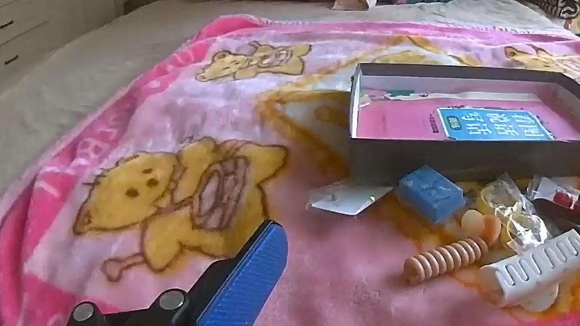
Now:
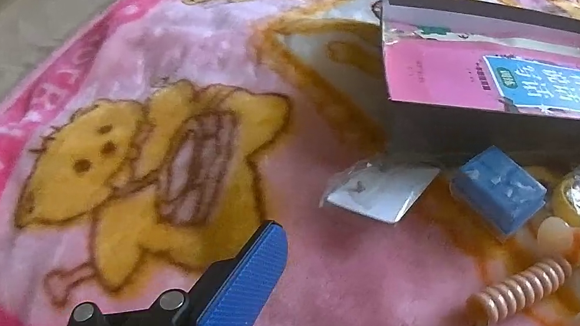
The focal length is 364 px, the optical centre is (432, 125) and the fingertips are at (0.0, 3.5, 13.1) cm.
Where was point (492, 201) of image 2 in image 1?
[422, 199]
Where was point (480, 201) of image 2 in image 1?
[415, 201]
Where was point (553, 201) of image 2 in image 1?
[476, 201]
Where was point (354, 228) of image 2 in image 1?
[329, 222]
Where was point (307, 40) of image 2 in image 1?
[299, 106]
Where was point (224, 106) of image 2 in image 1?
[239, 153]
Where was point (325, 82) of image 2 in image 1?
[313, 136]
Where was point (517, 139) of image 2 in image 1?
[451, 162]
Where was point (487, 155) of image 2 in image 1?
[421, 171]
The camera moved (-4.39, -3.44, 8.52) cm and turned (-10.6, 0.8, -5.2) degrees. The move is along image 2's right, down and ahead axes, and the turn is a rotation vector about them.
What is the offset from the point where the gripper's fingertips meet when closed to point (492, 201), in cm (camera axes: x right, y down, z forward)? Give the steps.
Same point in image 1: (422, 199)
Lens distortion: small
With the camera's turn undone = (422, 199) rotated by (10.6, -0.8, 5.2) degrees = (414, 129)
Shift in x = 414 - 492 = -78 px
Pixels from centre = 414 - 432 = -18 px
Depth = (focal length * move right - pixels from centre * move ahead) / shift = (364 * (-4.39) - (-18) * 8.52) / (-78) = (-1597.96 - (-153.36)) / (-78) = -1444.6 / (-78) = 18.5 cm
Right of the camera = (x - centre x) * depth / focal length = (492 - 432) * 18.5 / 364 = 3.0 cm
Down from the camera = (y - centre y) * depth / focal length = (201 - 125) * 18.5 / 364 = 3.9 cm
Offset = (right, down, depth) - fingertips = (3.0, 3.9, 18.5) - (0.0, 3.5, 13.1) = (3.0, 0.4, 5.4) cm
Is that point where the fingertips would close? no
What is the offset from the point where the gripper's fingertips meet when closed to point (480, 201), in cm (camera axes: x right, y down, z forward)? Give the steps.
Same point in image 1: (415, 201)
Lens distortion: small
With the camera's turn undone = (415, 201) rotated by (10.6, -0.8, 5.2) degrees = (407, 131)
Shift in x = 407 - 480 = -73 px
Pixels from centre = 407 - 432 = -25 px
Depth = (focal length * move right - pixels from centre * move ahead) / shift = (364 * (-4.39) - (-25) * 8.52) / (-73) = (-1597.96 - (-213)) / (-73) = -1384.96 / (-73) = 19.0 cm
Right of the camera = (x - centre x) * depth / focal length = (480 - 432) * 19.0 / 364 = 2.5 cm
Down from the camera = (y - centre y) * depth / focal length = (201 - 125) * 19.0 / 364 = 4.0 cm
Offset = (right, down, depth) - fingertips = (2.5, 4.0, 19.0) - (0.0, 3.5, 13.1) = (2.5, 0.5, 5.9) cm
Is that point where the fingertips would close? no
